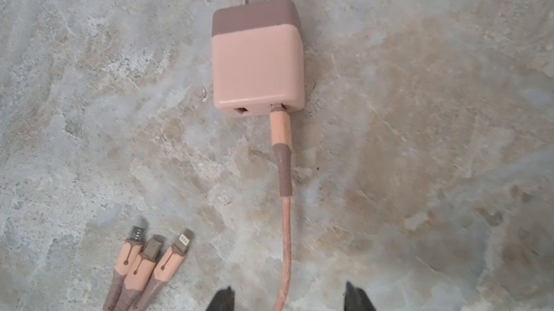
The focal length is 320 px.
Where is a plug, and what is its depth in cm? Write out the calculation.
Pixel: (259, 79)
Endpoints: (212, 52), (303, 49)
Size in the image = sqrt((303 - 212)^2 + (52 - 49)^2) = 91 px
Actual size ≈ 4.3 cm
Depth = focal length * actual size / size in the image = 320 * 4.3 / 91 = 15.1 cm
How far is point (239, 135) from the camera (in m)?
0.170
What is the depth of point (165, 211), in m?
0.170
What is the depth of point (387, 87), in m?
0.159
